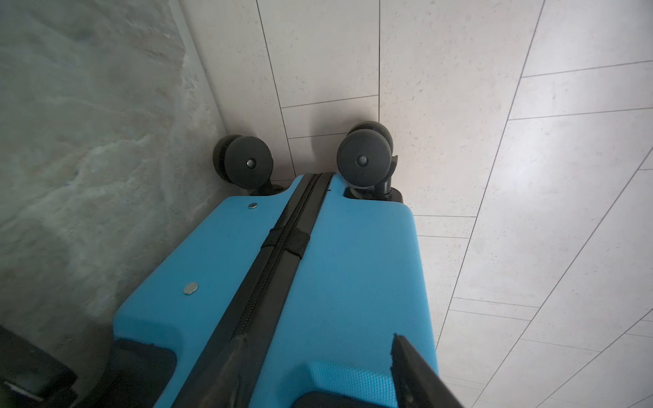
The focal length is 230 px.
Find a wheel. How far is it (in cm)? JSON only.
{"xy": [364, 157], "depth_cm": 22.9}
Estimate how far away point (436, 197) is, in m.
0.312
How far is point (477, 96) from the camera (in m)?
0.237
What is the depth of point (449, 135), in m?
0.264
